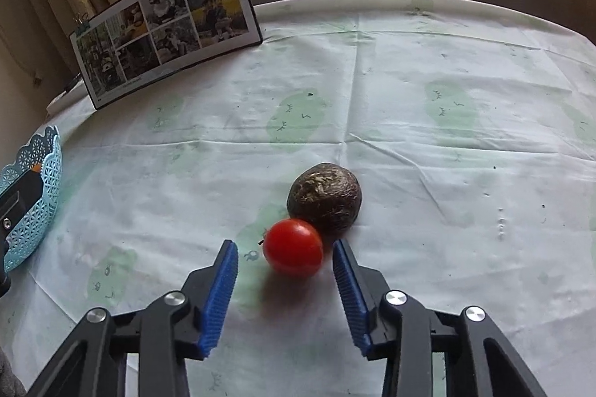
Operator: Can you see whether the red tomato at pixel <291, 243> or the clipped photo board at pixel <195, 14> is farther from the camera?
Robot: the clipped photo board
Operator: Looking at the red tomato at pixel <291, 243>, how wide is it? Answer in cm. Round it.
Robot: 3cm
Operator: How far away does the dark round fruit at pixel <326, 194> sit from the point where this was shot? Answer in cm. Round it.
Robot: 13cm
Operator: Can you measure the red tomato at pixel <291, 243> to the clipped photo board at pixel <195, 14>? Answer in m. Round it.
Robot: 0.33m
